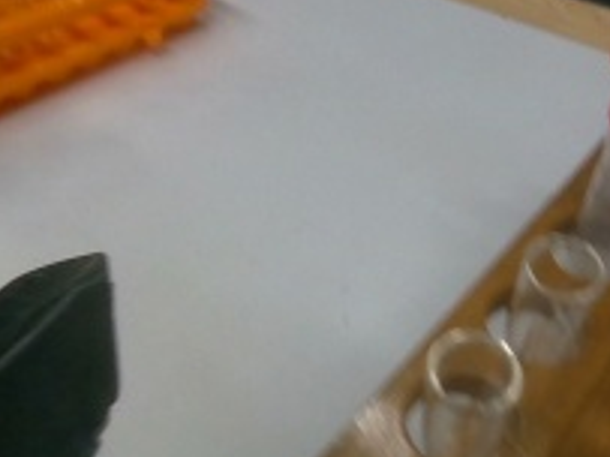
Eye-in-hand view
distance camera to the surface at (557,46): 39.4cm.
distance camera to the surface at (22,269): 28.3cm.
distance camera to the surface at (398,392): 13.2cm.
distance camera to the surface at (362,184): 31.0cm.
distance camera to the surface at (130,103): 37.3cm.
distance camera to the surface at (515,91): 36.0cm.
